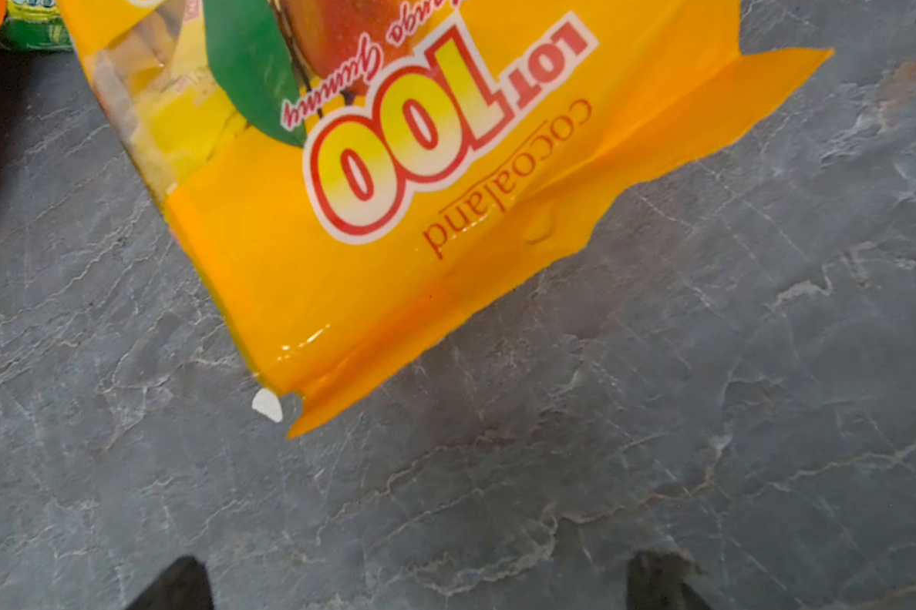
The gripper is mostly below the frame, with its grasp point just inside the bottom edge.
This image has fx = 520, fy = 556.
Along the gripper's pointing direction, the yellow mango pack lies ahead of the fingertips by 6.7 cm.
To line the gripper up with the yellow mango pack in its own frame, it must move 8.1 cm up.
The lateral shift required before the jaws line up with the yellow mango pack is 0.2 cm left.
